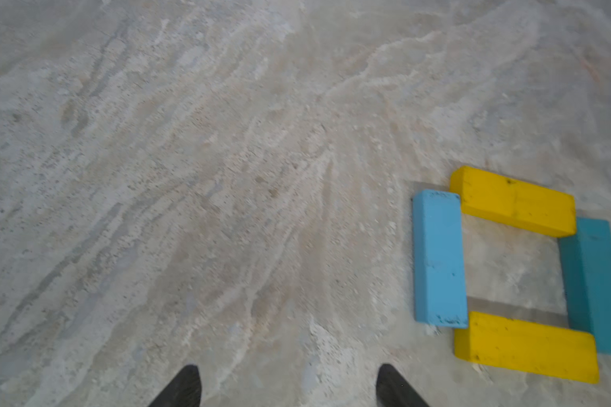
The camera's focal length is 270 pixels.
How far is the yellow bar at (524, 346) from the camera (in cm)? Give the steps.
Real size ≈ 9.3 cm
Opposite edges: (454, 333), (596, 360)
Size in the image = √((596 − 454)² + (360 − 333)²) = 145 px
Depth = focal length × real size / size in the image = 270 × 9.3 / 145 = 17.3 cm
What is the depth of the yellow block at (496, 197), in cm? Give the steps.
Real size ≈ 9.3 cm
Opposite edges: (450, 185), (575, 219)
Size in the image = √((575 − 450)² + (219 − 185)²) = 130 px
Depth = focal length × real size / size in the image = 270 × 9.3 / 130 = 19.3 cm
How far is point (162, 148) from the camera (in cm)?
19.2
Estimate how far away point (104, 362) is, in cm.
15.9
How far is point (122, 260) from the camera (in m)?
0.172
